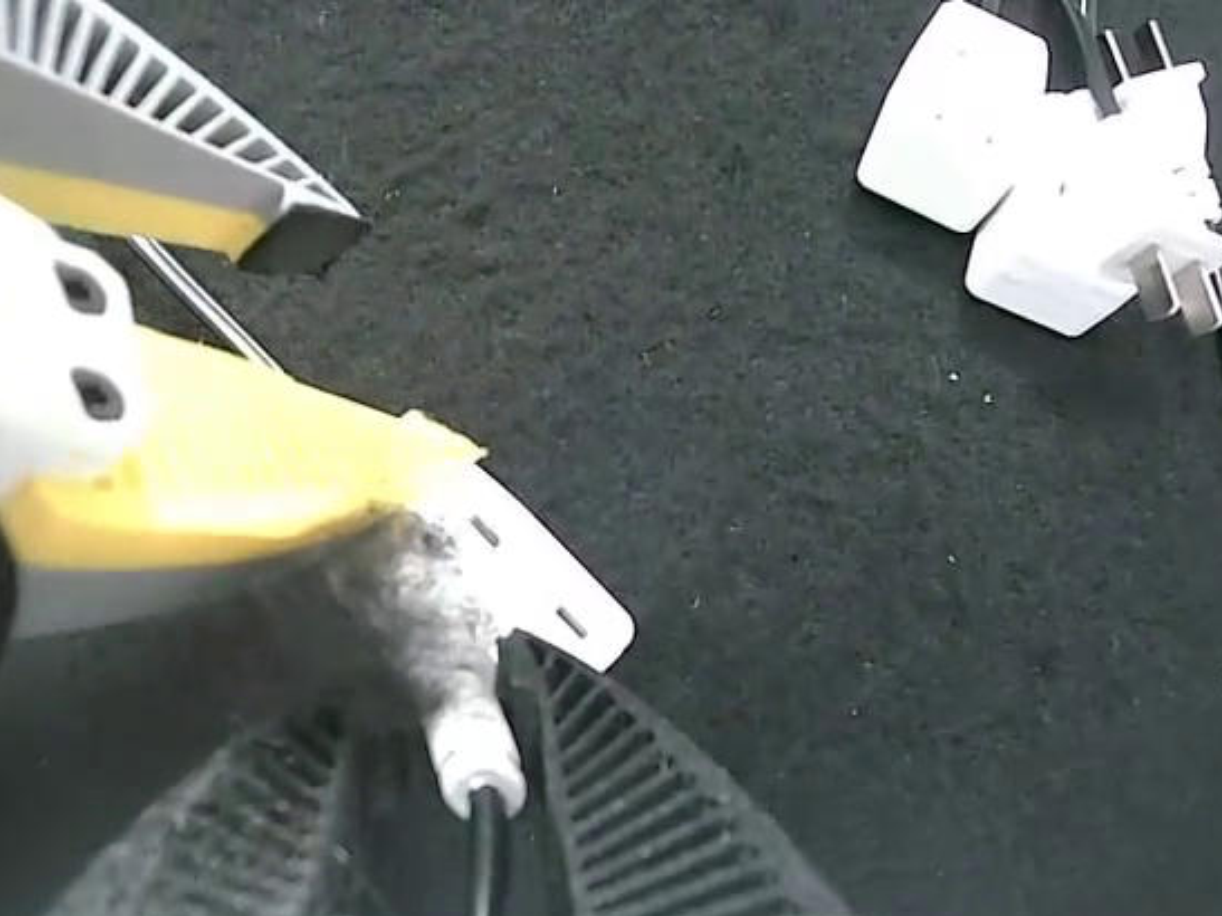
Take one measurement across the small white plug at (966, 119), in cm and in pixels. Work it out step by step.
Actual size ≈ 3.3 cm
Edges: (894, 83), (1022, 147)
Apparent size = √((1022 - 894)² + (147 - 83)²) = 143 px
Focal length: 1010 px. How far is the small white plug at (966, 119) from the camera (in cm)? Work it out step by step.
Distance from the camera = focal length · actual size / apparent size = 1010 · 3.3 / 143 = 23.3 cm
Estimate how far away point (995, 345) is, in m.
0.224
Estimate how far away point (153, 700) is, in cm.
17.7
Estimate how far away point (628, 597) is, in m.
0.194
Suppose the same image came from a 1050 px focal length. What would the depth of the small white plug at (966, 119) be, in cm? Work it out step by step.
Distance from the camera = focal length · actual size / apparent size = 1050 · 3.3 / 143 = 24.2 cm
